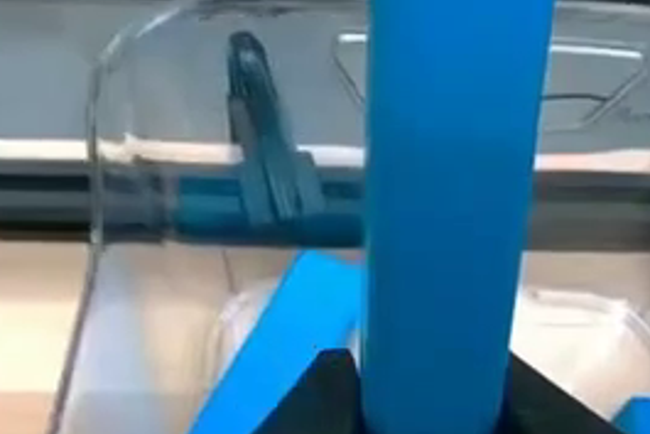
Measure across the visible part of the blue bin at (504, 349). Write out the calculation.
Physical size ≈ 1.6 cm
Opposite edges: (366, 192), (530, 197)
Apparent size = √((530 - 366)² + (197 - 192)²) = 164 px
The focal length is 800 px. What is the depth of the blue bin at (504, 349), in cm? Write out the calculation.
Distance = focal length × physical size / apparent size = 800 × 1.6 / 164 = 7.8 cm
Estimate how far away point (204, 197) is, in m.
0.259
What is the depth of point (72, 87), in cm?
141.6
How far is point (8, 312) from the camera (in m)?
0.249
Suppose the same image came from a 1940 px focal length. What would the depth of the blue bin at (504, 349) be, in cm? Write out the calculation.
Distance = focal length × physical size / apparent size = 1940 × 1.6 / 164 = 18.9 cm
